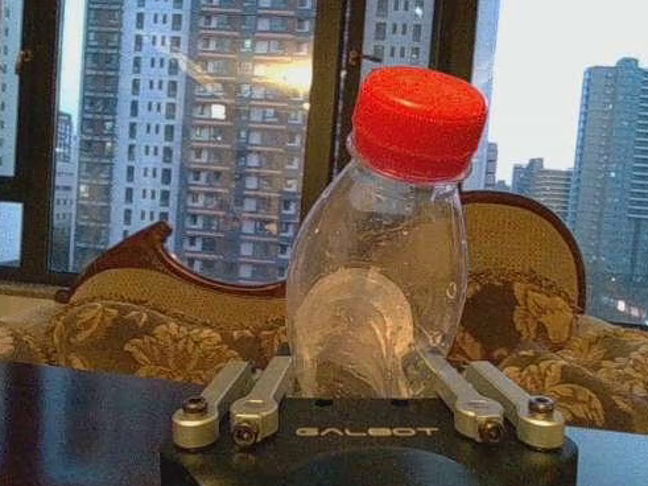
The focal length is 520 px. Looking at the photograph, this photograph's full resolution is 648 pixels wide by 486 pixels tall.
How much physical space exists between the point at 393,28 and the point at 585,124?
32.44 inches

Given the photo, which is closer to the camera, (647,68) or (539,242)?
(539,242)

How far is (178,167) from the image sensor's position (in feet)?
7.115

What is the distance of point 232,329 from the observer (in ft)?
4.562

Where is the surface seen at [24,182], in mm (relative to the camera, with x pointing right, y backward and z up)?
(-1299, -2214, 262)

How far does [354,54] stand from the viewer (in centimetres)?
195.2

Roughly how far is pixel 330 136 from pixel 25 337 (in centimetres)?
130.7

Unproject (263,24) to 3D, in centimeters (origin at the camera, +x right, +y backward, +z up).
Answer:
(-24.9, -209.1, 89.8)

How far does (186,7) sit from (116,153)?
682 millimetres

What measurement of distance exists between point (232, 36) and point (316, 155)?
0.603 metres

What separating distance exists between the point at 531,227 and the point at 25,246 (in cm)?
204.4

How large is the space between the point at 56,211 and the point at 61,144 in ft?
0.957

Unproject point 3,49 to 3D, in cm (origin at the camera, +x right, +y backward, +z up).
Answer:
(-133.0, -210.2, 80.3)

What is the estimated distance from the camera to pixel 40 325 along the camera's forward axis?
4.383 feet

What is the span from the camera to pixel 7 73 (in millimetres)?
2130

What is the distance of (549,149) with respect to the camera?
77.48 inches

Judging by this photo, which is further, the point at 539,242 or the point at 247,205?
the point at 247,205

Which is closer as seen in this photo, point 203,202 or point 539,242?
point 539,242

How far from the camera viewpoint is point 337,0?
2.048m

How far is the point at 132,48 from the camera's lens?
2.152 meters

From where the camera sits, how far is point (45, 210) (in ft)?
7.274
